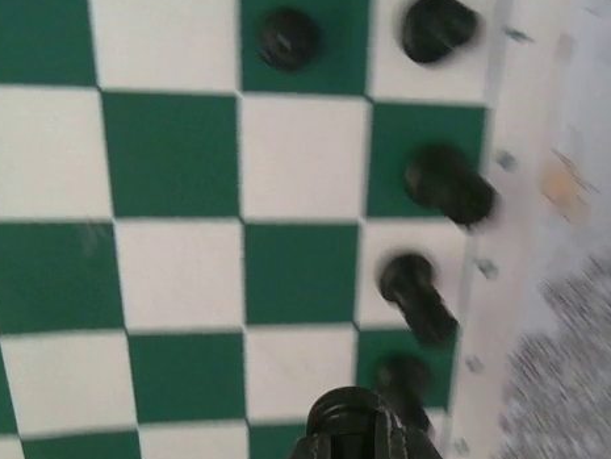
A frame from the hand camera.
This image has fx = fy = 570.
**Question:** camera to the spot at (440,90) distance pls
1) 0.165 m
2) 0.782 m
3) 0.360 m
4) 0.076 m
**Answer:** 1

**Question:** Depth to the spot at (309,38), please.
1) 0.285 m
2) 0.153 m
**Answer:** 2

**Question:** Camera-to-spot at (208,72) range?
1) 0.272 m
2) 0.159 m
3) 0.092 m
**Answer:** 2

